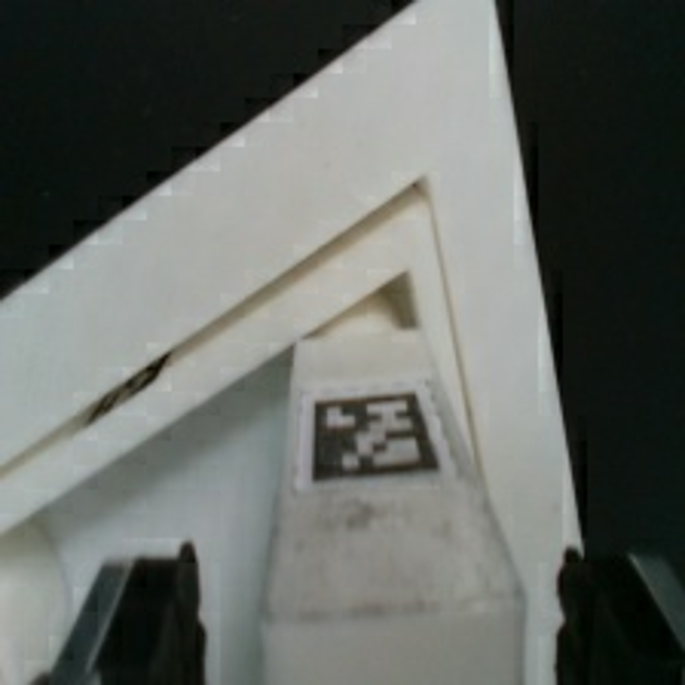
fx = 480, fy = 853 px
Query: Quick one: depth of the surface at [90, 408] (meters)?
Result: Approx. 0.118m
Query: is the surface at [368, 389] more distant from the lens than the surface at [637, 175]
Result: No
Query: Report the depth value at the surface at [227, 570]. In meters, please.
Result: Approx. 0.154m
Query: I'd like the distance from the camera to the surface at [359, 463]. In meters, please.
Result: Approx. 0.083m
